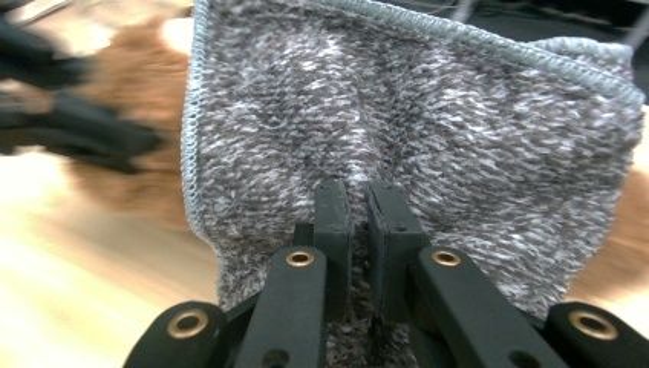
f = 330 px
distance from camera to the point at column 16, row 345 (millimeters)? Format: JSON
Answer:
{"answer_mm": 191}
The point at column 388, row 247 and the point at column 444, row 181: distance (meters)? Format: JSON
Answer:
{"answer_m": 0.029}
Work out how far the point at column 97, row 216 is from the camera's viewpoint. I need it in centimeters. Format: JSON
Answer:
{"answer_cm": 24.4}
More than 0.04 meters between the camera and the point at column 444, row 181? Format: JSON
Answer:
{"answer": true}
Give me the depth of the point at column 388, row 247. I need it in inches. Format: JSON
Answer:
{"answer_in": 2.9}
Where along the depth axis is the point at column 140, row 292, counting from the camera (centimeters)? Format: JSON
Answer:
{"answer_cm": 21.3}
